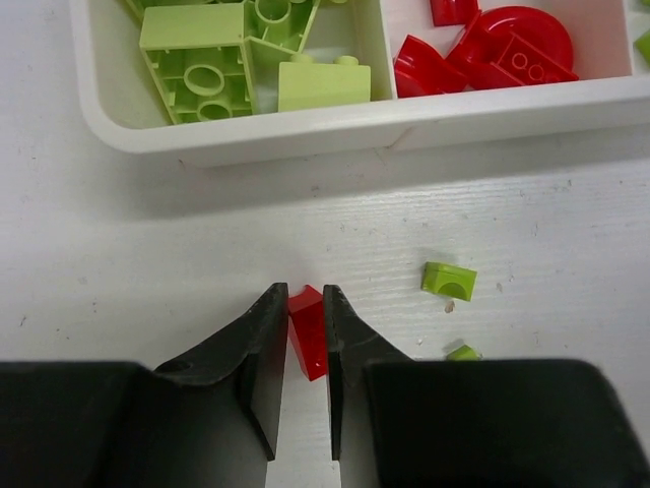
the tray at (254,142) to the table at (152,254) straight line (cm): 8
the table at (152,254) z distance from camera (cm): 17
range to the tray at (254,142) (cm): 11
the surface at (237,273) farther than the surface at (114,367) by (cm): 14
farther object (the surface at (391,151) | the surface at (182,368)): surface at (391,151)
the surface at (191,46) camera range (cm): 12
